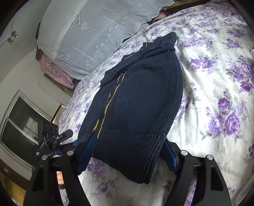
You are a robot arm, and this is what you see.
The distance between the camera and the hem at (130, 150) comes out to 0.11 meters.
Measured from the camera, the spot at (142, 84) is 0.19 meters away.
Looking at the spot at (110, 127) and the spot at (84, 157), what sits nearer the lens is the spot at (84, 157).
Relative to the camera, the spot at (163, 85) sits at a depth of 0.15 meters.
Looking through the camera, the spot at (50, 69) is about 1.25 meters away.
